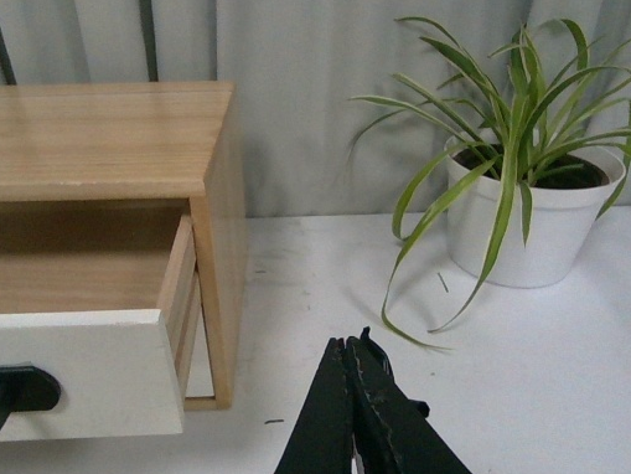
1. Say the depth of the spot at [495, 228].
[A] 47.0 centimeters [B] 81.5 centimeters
A
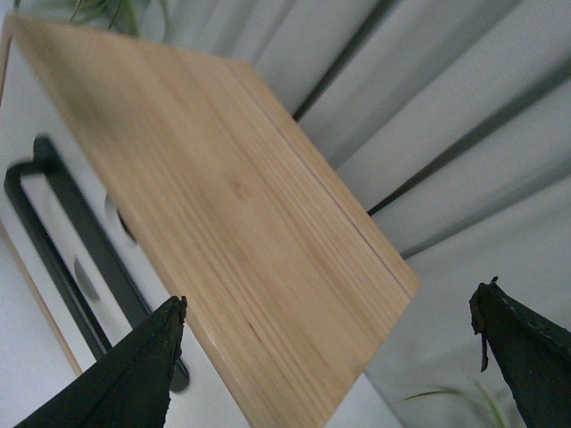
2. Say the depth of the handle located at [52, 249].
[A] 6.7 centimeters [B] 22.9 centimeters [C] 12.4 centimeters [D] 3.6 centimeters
B
